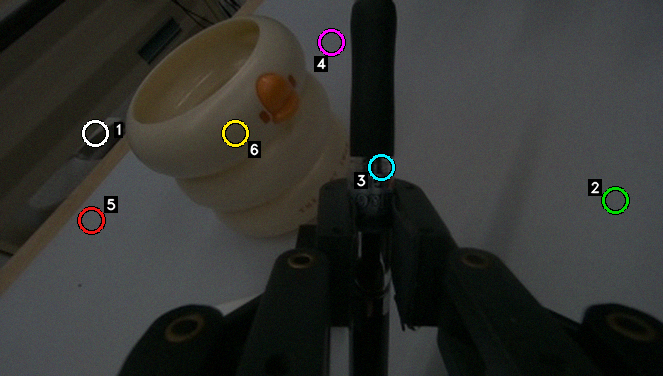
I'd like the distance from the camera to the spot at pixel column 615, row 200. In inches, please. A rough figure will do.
6in
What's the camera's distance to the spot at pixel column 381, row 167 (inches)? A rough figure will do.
3in
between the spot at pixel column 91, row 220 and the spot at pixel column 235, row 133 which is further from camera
The spot at pixel column 91, row 220
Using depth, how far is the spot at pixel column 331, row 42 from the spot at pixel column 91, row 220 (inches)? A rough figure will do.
11in
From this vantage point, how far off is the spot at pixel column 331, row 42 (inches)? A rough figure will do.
13in
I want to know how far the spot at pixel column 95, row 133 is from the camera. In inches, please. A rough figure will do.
69in
